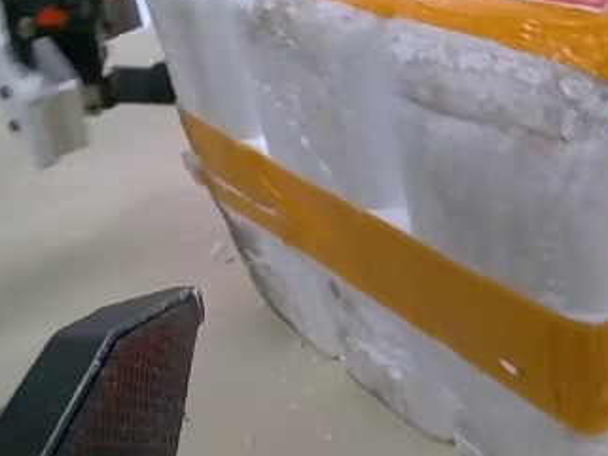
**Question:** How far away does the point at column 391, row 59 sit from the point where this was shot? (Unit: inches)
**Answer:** ~7.6 in

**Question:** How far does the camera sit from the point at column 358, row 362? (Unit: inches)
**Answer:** ~13.5 in

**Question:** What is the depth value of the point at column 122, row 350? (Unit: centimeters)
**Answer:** ~7.7 cm

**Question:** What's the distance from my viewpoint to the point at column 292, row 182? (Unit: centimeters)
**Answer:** ~28.8 cm

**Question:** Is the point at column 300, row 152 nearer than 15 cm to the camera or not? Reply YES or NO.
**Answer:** NO

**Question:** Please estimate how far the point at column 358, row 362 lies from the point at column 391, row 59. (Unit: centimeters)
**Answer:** ~18.3 cm

